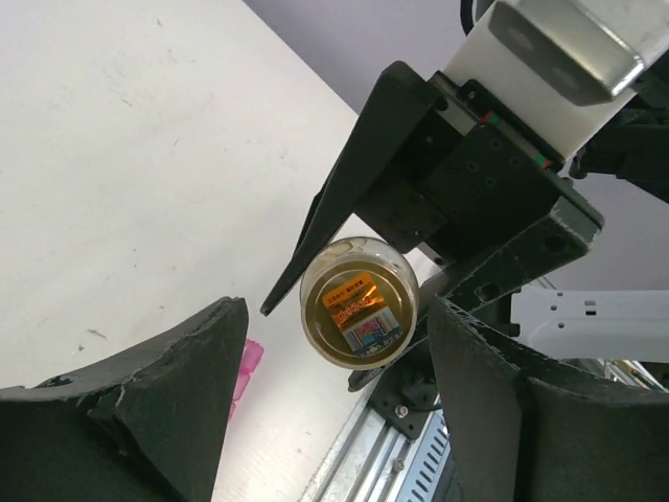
From where the picture was taken, the spot at 333,157 is about 0.580 m away.
From where the picture was taken, the spot at 580,282 is about 0.672 m away.
From where the picture was taken, the spot at 272,100 is about 0.568 m away.
From where the picture was taken, the spot at 421,162 is about 0.187 m away.
From where the picture was taken, the spot at 525,259 is about 0.158 m away.
From where the picture was taken, the spot at 316,460 is about 0.390 m away.
The camera is separated from the spot at 5,233 by 0.345 m.
Measured point to point, the spot at 421,162 and the spot at 333,157 are 0.407 m apart.
